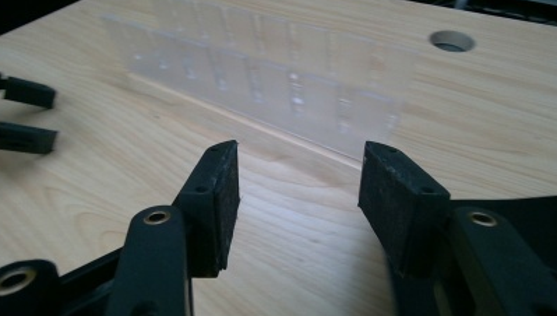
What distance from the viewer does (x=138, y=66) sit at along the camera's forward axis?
1.057ft

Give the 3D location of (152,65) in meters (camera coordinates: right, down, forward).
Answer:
(-0.128, -0.095, 0.307)

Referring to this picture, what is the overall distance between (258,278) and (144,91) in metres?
0.235

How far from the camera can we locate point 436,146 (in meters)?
0.252

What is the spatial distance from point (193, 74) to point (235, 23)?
2.65 inches

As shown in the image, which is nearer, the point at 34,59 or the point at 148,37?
the point at 148,37

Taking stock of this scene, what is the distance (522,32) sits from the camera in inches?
13.92

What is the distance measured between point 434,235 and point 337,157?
0.172 metres

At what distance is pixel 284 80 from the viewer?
22.5 centimetres

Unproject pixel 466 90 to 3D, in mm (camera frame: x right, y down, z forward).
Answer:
(183, -66, 295)

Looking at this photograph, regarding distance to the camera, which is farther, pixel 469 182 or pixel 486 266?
pixel 469 182

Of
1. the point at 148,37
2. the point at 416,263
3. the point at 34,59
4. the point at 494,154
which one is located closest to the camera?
the point at 416,263

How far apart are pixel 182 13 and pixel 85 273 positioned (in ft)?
1.063

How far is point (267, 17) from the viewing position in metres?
0.272

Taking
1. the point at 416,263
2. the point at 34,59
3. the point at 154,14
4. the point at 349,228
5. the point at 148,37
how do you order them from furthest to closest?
the point at 154,14 > the point at 34,59 > the point at 148,37 > the point at 349,228 > the point at 416,263

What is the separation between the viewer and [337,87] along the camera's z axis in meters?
0.203

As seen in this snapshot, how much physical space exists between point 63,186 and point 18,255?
2.26 inches

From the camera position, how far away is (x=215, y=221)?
7.7 cm

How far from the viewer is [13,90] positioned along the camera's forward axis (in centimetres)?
28.1

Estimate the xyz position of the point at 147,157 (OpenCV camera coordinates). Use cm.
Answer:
(-11.3, -0.1, 26.1)

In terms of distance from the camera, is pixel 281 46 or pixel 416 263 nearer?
pixel 416 263

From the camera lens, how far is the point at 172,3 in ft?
1.056

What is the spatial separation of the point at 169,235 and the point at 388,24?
1.328 feet
